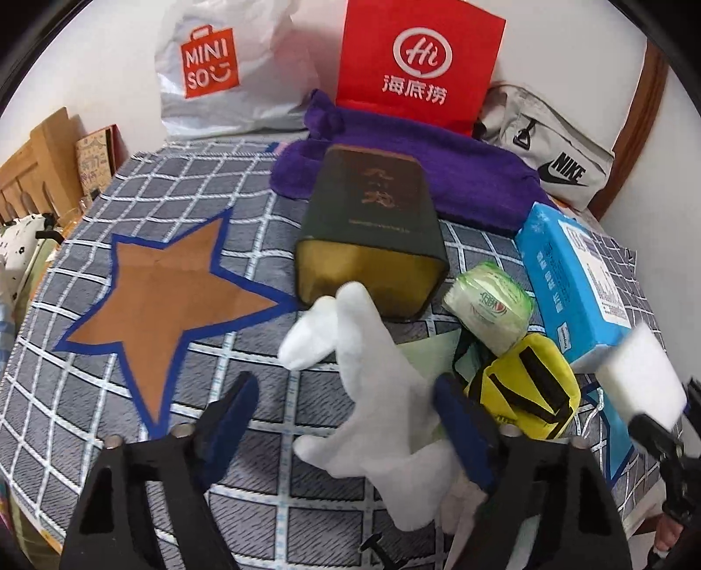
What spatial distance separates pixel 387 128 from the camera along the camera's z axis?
0.338 m

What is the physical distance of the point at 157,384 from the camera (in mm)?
125

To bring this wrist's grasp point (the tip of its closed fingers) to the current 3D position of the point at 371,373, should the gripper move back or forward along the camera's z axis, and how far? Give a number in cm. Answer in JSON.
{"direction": "back", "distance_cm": 4.0}

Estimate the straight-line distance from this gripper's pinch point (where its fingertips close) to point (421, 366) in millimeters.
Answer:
53

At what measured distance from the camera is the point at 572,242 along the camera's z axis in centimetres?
17.7

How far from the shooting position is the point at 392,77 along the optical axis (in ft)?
0.924

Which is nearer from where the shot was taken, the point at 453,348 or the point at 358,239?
the point at 358,239

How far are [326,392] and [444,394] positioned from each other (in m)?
0.069

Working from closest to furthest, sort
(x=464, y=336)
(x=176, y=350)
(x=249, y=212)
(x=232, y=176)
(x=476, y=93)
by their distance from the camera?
(x=176, y=350) → (x=464, y=336) → (x=249, y=212) → (x=232, y=176) → (x=476, y=93)

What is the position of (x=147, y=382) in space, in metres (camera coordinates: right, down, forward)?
(-0.119, 0.046, 0.125)

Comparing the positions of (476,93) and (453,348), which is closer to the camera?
(453,348)

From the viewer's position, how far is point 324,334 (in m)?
0.135

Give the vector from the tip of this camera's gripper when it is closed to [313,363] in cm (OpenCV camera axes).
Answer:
(-1.8, -0.2, 1.6)

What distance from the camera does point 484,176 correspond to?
32.7 cm

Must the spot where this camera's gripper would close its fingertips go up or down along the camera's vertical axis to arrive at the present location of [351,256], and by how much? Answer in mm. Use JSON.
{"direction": "up", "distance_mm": 58}

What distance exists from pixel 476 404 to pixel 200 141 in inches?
16.55

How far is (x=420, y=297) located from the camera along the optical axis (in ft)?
0.499

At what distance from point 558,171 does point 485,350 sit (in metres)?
0.436

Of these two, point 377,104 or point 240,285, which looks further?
point 377,104

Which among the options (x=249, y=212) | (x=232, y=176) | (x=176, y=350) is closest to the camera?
(x=176, y=350)

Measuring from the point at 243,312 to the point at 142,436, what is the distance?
0.338 feet

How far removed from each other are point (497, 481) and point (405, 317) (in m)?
0.126

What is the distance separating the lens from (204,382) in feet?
0.435

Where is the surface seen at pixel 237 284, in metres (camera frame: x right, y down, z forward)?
(-0.074, -0.014, 0.173)

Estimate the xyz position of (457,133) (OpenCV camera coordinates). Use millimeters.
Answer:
(176, -271, 338)

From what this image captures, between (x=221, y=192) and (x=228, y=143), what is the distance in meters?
0.124

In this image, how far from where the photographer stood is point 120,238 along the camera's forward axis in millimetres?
180
